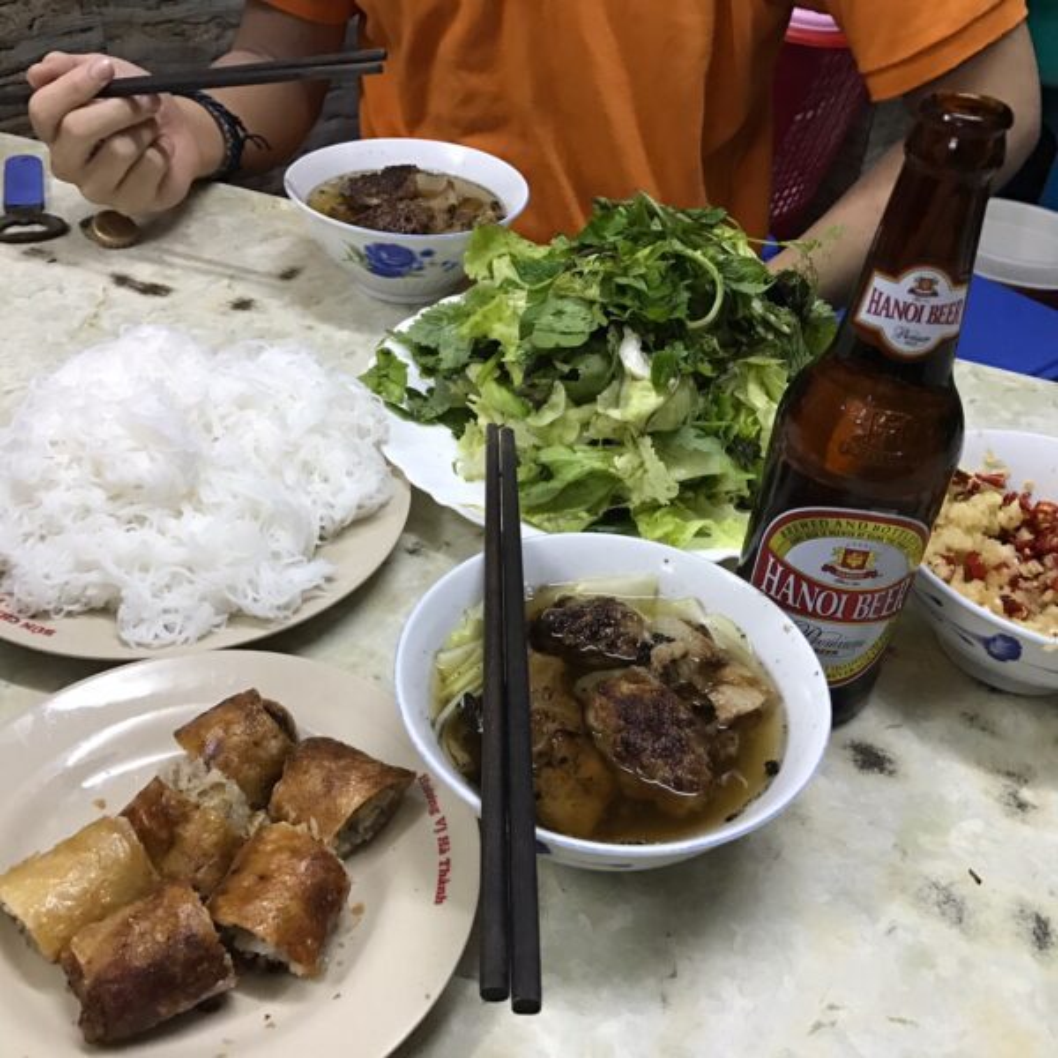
Let's figure out how wide the plate of lettuce and herbs seen at (607,374) is. Measure in inches. Roughly is fine. Just the number. Answer: 8
Before I do anything, I need to know how wide the bowl of broth with grilled pork seen at (625,697) is. Measure in inches. Roughly is fine. Just the number. Answer: 6
Which is the far one, the plate of lettuce and herbs seen at (607,374) or the beer bottle seen at (877,411)? Answer: plate of lettuce and herbs
Which is further off, the oval white plate seen at (441,461) or the white ceramic bowl seen at (670,582)? Answer: oval white plate
